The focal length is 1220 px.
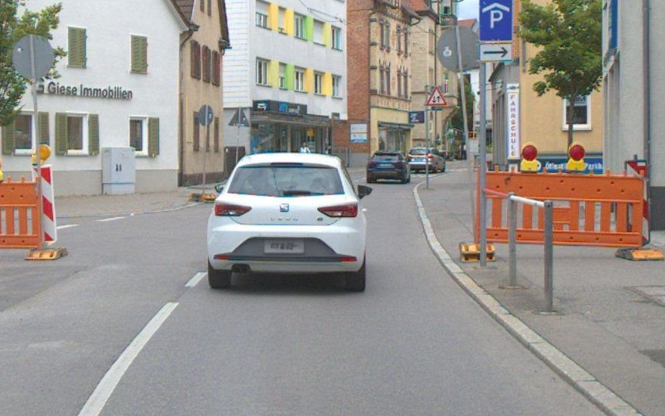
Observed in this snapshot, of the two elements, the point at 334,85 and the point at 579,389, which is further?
the point at 334,85

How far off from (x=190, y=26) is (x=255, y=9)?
62.9 feet

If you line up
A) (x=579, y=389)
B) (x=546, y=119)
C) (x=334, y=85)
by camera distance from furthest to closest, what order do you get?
(x=334, y=85)
(x=546, y=119)
(x=579, y=389)

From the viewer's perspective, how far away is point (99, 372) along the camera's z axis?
8.16 m

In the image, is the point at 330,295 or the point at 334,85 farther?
the point at 334,85

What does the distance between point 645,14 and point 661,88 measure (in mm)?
1233

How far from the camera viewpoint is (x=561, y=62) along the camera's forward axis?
116 ft

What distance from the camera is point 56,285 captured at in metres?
13.7

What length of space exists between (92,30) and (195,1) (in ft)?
33.7

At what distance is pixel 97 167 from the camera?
37.3m

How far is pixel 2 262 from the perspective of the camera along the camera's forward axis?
652 inches

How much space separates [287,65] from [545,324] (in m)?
60.0

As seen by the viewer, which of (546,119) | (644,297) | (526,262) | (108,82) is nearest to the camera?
(644,297)

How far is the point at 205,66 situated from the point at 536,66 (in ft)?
59.9

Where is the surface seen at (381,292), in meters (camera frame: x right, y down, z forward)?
(0.51, 0.85, 13.13)

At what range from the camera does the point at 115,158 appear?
3732 centimetres

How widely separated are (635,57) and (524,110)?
21.5m

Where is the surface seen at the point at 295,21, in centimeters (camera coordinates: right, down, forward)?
(-216, -1049, 7183)

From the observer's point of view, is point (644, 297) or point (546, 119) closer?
point (644, 297)

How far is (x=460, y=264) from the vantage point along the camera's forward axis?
623 inches

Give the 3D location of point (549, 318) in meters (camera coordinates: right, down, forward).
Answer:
(1.89, 0.91, 10.94)

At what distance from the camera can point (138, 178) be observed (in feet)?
127

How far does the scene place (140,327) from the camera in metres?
10.3
